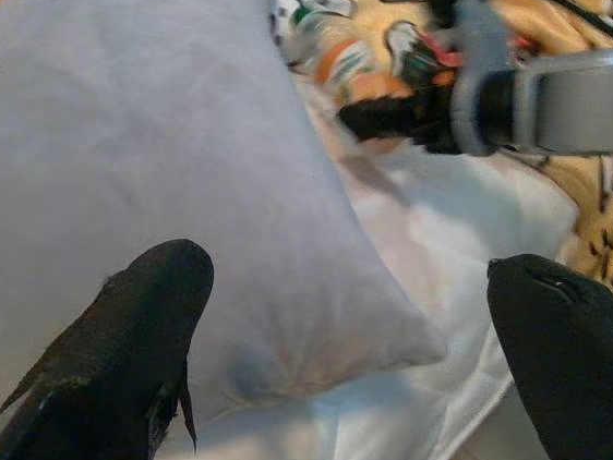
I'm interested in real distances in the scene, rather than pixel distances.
line length pixel <454, 273> to pixel <10, 232>:
29.5 cm
pixel <454, 273> z-depth:
35.4 cm
distance from camera to pixel <12, 358>:
17.0 cm
additional distance pixel <593, 267> beyond pixel <573, 297>:
38.8 cm
camera-to-pixel <10, 232> distance:
18.8 cm
